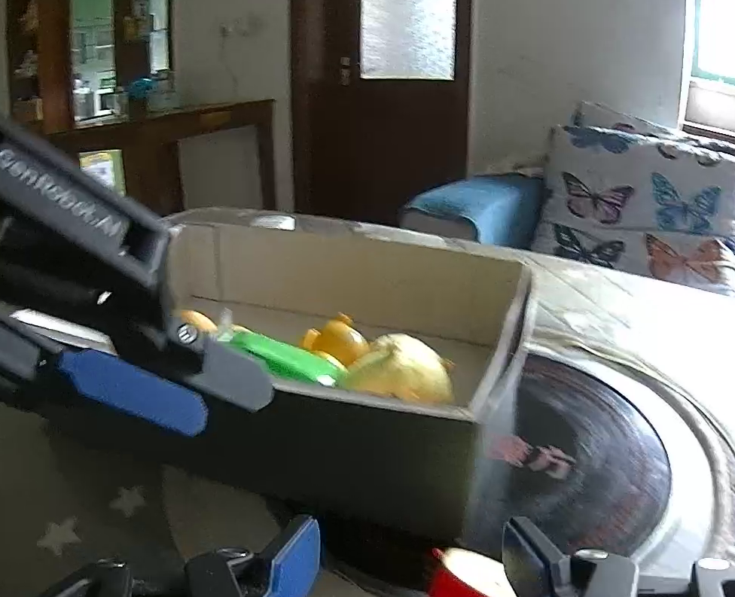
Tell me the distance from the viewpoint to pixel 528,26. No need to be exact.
180 cm.
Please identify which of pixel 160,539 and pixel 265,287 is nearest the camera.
Pixel 160,539.
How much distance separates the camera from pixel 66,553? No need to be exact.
21 cm.
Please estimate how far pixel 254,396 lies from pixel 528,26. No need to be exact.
201 cm.
